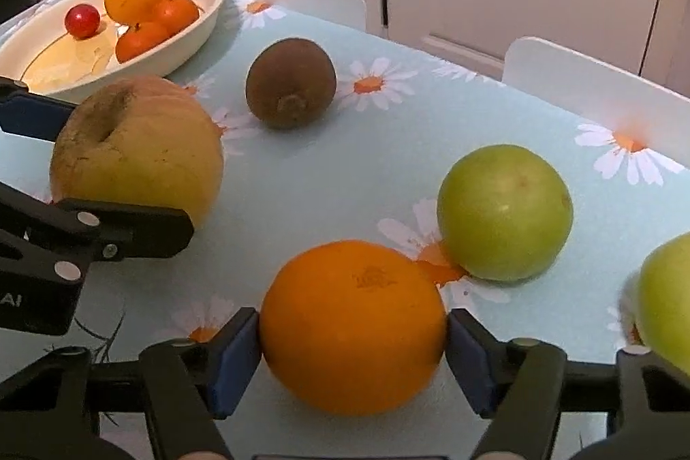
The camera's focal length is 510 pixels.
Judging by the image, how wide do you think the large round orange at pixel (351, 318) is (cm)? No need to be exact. Best guess: 5 cm.
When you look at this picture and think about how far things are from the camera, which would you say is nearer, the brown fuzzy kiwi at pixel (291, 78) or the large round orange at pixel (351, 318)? The large round orange is closest.
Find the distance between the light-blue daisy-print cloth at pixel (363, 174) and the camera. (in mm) Roughly 245 mm from the viewpoint.
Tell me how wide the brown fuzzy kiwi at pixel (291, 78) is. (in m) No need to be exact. roughly 0.05 m
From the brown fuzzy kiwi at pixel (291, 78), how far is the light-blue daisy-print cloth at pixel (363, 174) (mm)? I'd say 62 mm.
